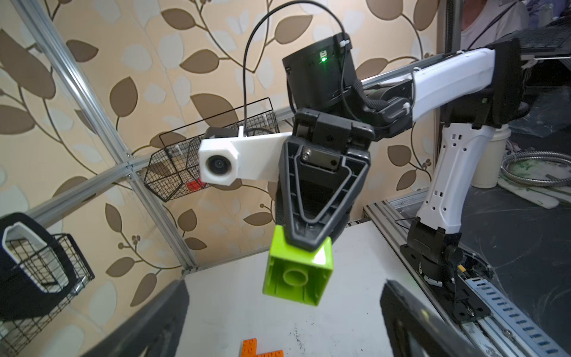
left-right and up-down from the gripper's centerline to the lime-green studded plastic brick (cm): 0.7 to the right, 0.3 up
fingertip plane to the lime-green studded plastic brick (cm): 0.8
